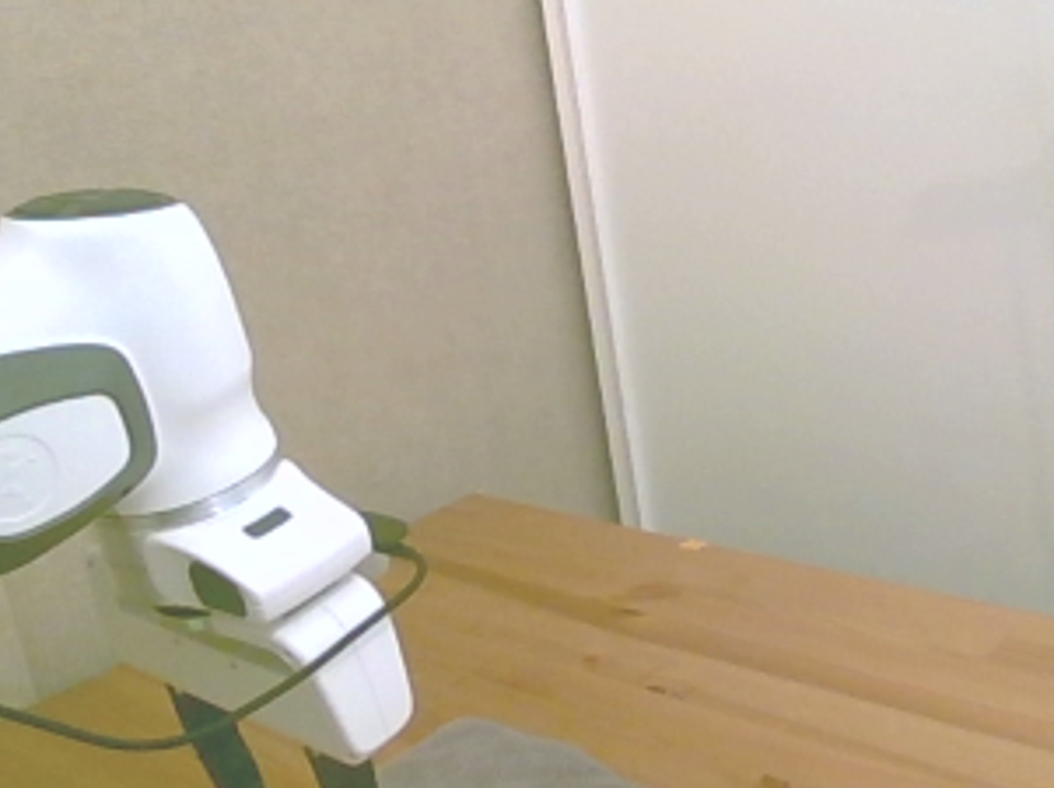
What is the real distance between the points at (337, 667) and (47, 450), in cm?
15.1
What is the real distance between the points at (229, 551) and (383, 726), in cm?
10.3
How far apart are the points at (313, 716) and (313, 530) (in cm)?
8.4
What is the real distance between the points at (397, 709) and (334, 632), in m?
0.050
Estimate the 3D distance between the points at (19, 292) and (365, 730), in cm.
23.2
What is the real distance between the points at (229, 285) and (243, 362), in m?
0.034
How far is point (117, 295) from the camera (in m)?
0.560
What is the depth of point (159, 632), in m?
0.679
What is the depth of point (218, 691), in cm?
66.3
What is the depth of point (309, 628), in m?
0.589
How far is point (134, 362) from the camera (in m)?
0.556
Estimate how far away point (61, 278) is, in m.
0.549
